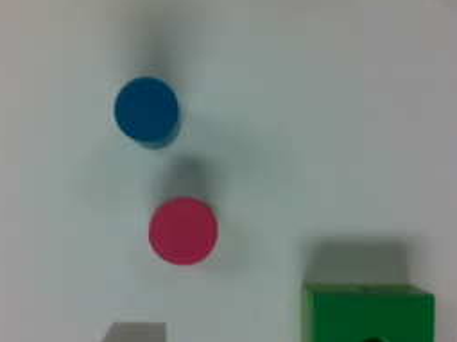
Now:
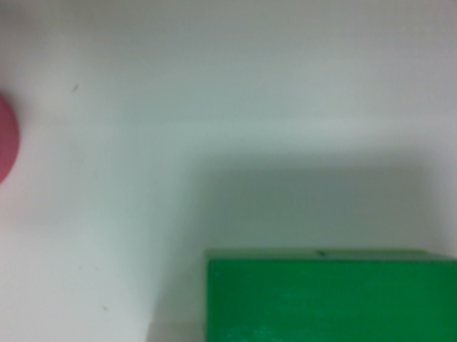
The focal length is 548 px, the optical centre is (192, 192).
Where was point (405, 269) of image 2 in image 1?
[405, 299]
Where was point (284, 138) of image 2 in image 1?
[346, 228]
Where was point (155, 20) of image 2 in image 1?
[281, 168]
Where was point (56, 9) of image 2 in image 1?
[233, 164]
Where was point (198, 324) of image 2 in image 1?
[301, 321]
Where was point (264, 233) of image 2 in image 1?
[335, 276]
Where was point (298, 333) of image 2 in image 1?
[356, 327]
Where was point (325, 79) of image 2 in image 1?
[368, 198]
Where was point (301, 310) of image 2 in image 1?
[358, 317]
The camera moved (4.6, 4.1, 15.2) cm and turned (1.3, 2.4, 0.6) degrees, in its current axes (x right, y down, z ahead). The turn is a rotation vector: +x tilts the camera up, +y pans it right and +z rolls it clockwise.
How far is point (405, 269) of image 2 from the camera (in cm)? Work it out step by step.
In image 1: (405, 299)
Lens distortion: small
With the camera's turn undone = (405, 299) rotated by (-1.3, -2.4, -0.6) degrees = (381, 308)
Parallax in y = 308 − 269 = 39 px
Pixels from centre = 308 − 192 = 116 px
Depth = (focal length × move down − pixels from centre × move ahead) ÷ parallax = (548 × 4.1 − 116 × 15.2) ÷ 39 = (2246.8 − 1763.2) ÷ 39 = 483.6 ÷ 39 = 12.4 cm
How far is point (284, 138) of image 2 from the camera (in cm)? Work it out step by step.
In image 1: (346, 228)
Lens distortion: small
With the camera's turn undone = (346, 228) rotated by (-1.3, -2.4, -0.6) degrees = (322, 239)
Parallax in y = 239 − 138 = 101 px
Pixels from centre = 239 − 192 = 47 px
Depth = (focal length × move down − pixels from centre × move ahead) ÷ parallax = (548 × 4.1 − 47 × 15.2) ÷ 101 = (2246.8 − 714.4) ÷ 101 = 1532.4 ÷ 101 = 15.2 cm
